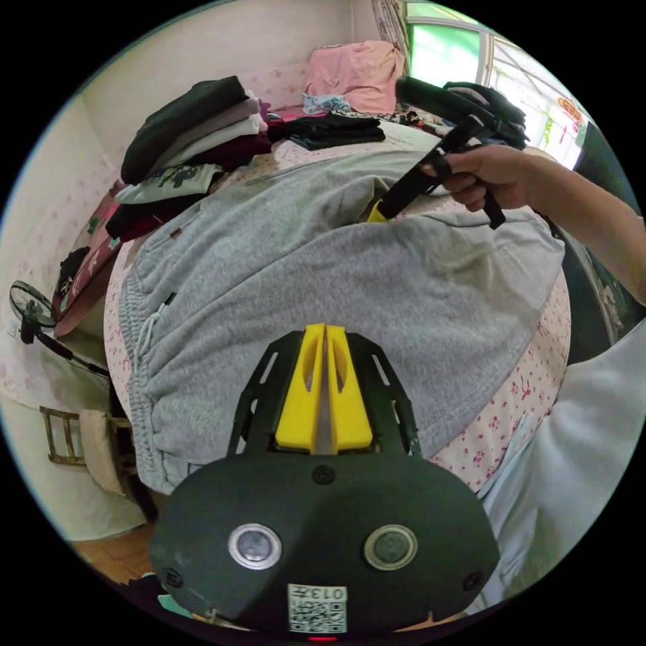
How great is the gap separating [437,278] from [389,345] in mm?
134

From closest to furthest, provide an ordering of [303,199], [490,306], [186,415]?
[186,415]
[490,306]
[303,199]

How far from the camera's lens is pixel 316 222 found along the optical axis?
0.850 feet

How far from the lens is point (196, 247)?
26.7 centimetres

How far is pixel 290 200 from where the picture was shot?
308 mm

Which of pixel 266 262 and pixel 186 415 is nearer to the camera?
pixel 186 415

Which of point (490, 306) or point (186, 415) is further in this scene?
point (490, 306)

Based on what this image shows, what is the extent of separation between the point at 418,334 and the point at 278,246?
0.222 metres

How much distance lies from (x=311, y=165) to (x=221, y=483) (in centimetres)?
56.8

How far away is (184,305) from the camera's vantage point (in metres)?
0.236

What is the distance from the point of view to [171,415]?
0.177 m

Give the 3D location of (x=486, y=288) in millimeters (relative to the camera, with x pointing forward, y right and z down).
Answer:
(240, 262, -65)

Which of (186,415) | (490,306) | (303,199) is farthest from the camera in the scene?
(303,199)

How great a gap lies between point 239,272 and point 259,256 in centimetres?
3.7

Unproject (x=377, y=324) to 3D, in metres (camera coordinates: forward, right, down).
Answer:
(0.220, 0.061, -0.004)

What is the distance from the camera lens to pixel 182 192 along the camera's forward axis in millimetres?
294

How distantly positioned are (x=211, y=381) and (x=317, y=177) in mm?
422

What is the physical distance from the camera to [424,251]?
26.3 centimetres

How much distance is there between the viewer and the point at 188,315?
229mm

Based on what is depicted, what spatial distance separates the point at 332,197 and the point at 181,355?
12.55 inches

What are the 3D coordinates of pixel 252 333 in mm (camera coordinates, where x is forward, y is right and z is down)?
(217, -89, 6)

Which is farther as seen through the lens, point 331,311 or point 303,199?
point 303,199

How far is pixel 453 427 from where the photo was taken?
0.175 metres
